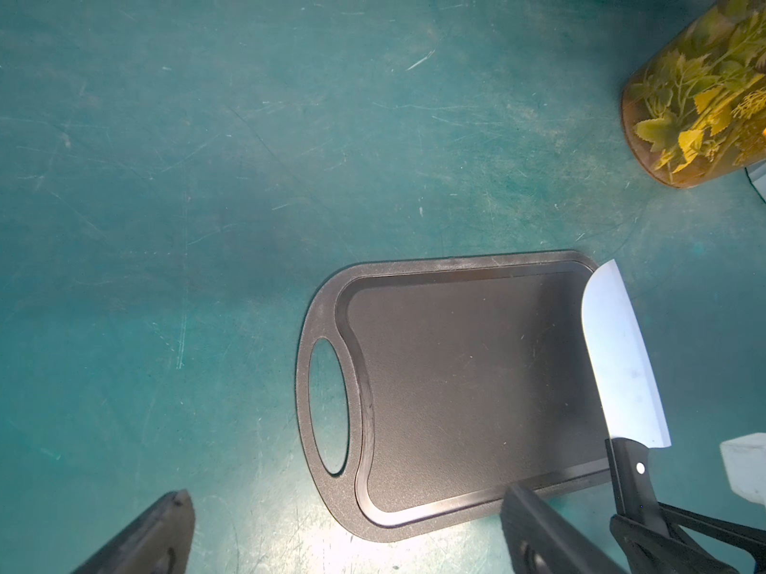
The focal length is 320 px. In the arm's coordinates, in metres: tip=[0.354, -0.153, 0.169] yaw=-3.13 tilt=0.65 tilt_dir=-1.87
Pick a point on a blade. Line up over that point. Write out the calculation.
Blade: at (634, 413)
Going straight down, the gripper lands at: (304, 405)
Offset right in the picture ≈ 0.259 m
Offset up in the picture ≈ -0.009 m
Picture right, in the arm's axes = (cos(yaw), sin(yaw)) = (cos(-3.13), sin(-3.13)) = (-1.000, -0.012)
Picture up, in the arm's axes = (-sin(yaw), cos(yaw)) = (0.012, -1.000)
Move = offset right × picture right + offset up × picture up = 0.259 × (-1.000, -0.012) + (-0.009) × (0.012, -1.000) = (-0.259, 0.006) m
Goal = tip + move = (0.354, -0.153) + (-0.259, 0.006) = (0.095, -0.147) m
Length of the move = √((-0.259)² + 0.006²) = 0.259 m
Lined up to begin with (within 0.02 m)? 0.259 ≥ 0.02, so no
